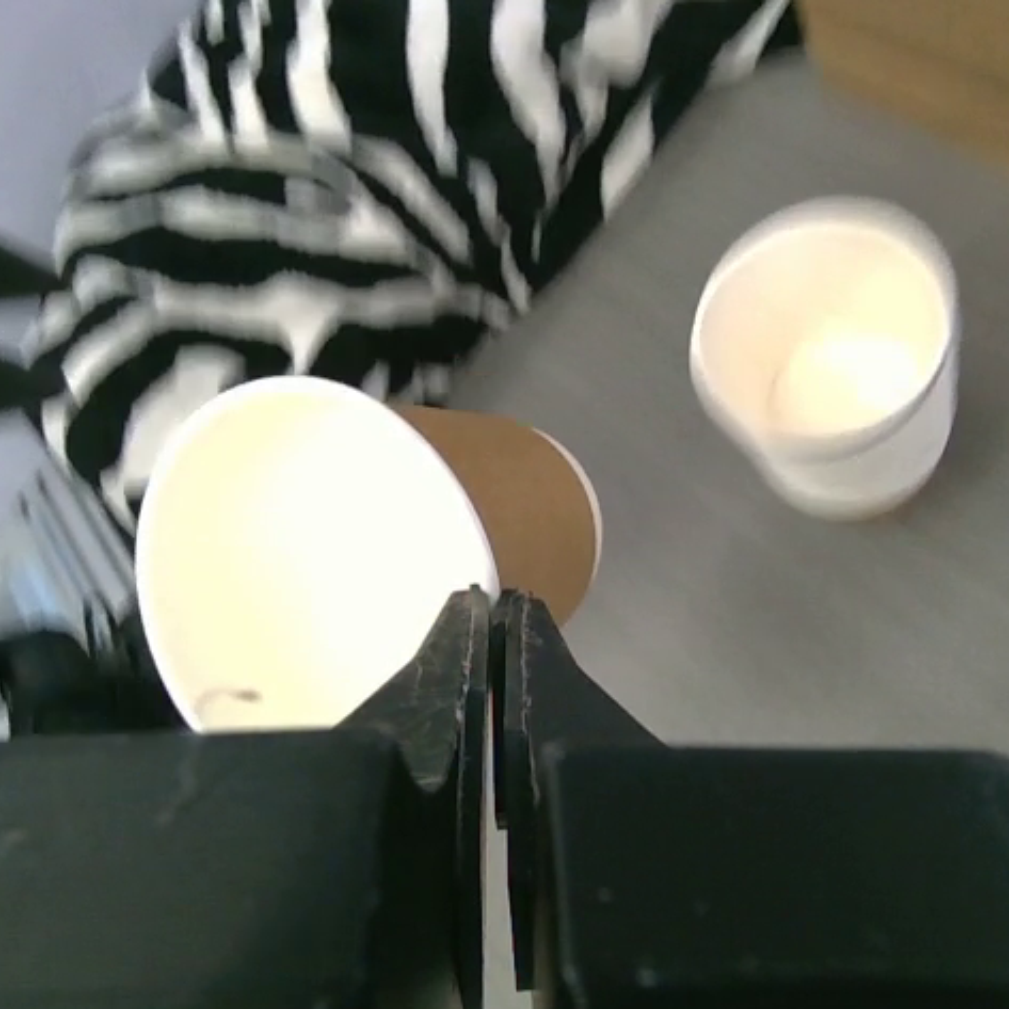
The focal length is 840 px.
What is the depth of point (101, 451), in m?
0.578
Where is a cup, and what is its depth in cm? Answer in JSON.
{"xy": [826, 310], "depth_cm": 29.3}
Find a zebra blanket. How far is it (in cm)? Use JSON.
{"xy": [333, 190], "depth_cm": 51.0}
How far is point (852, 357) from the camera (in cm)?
28.6
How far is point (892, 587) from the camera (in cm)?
45.5
